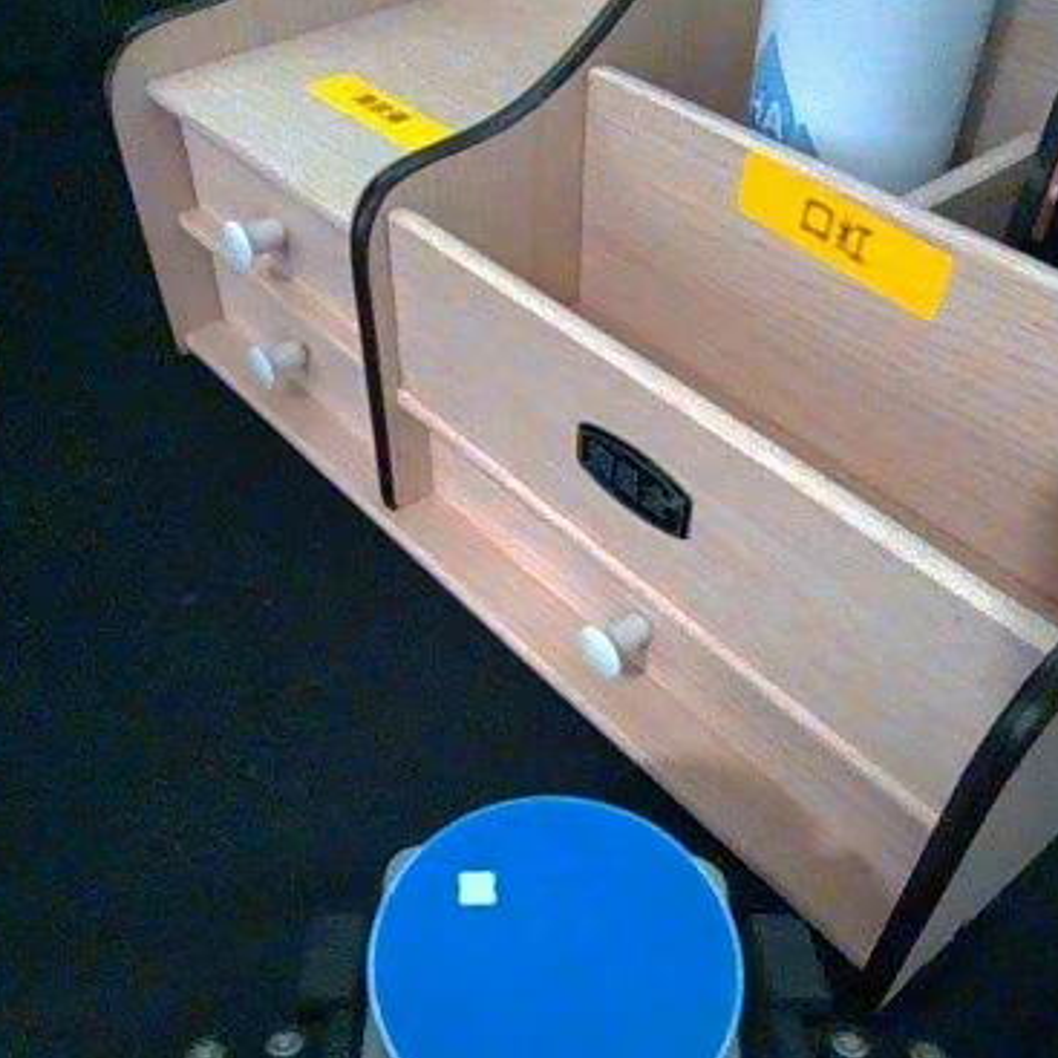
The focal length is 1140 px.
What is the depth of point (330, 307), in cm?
28.6
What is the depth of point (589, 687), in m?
0.258
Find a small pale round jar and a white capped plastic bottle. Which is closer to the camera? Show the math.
Small pale round jar: at (557, 978), depth ≈ 14.6 cm
White capped plastic bottle: at (877, 21), depth ≈ 21.0 cm
Depths: 14.6 < 21.0
Closer to the camera: small pale round jar
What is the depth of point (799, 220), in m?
0.223
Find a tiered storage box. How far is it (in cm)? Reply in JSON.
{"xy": [799, 529], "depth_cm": 18.2}
